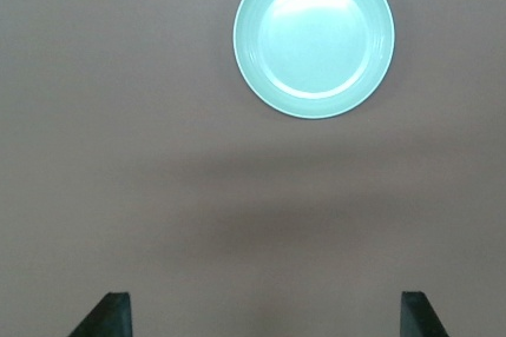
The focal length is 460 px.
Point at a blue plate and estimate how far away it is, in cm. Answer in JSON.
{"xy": [314, 26], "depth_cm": 57.8}
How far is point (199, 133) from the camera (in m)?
0.606
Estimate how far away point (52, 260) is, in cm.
63.5
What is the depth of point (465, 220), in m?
0.636
